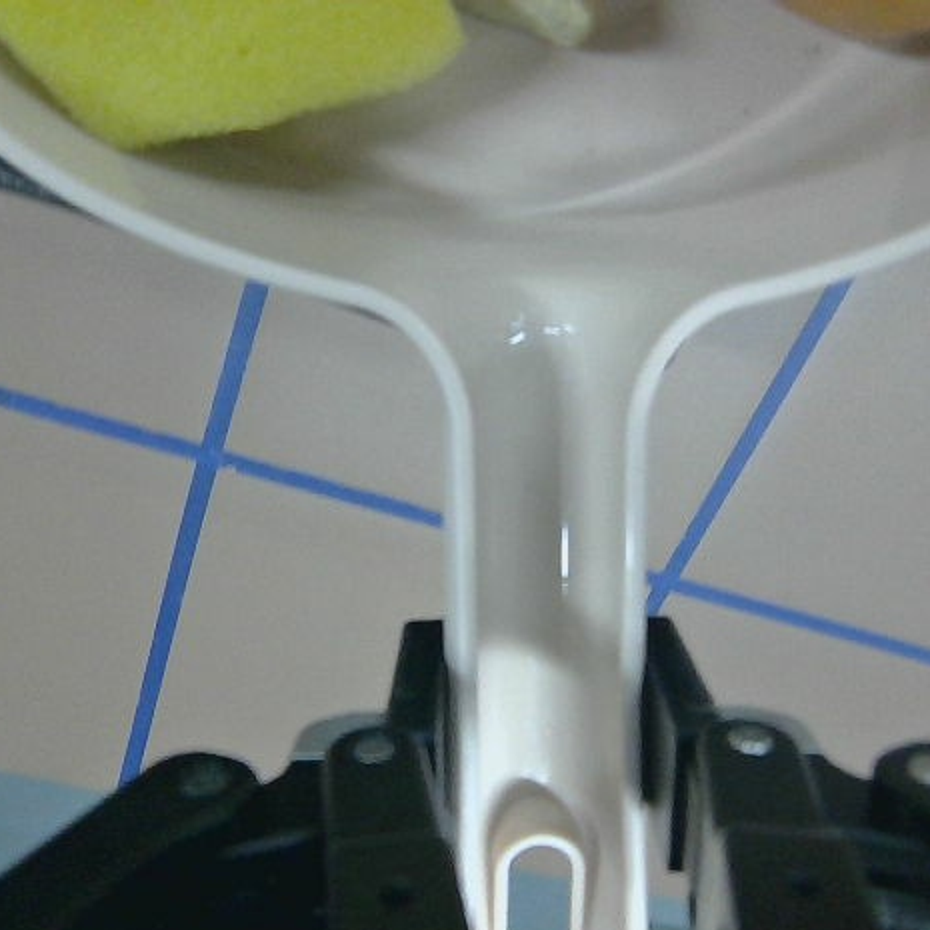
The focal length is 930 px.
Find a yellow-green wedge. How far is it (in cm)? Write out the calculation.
Pixel: (219, 61)
Opposite edges: (31, 75), (435, 75)
Size in pixels = 435 - 31 = 404 px
Real size: about 6.8 cm
Depth = focal length * real size / size in pixels = 930 * 6.8 / 404 = 15.7 cm
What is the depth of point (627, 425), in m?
0.14
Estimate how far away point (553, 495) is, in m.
0.14
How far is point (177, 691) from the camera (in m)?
0.48
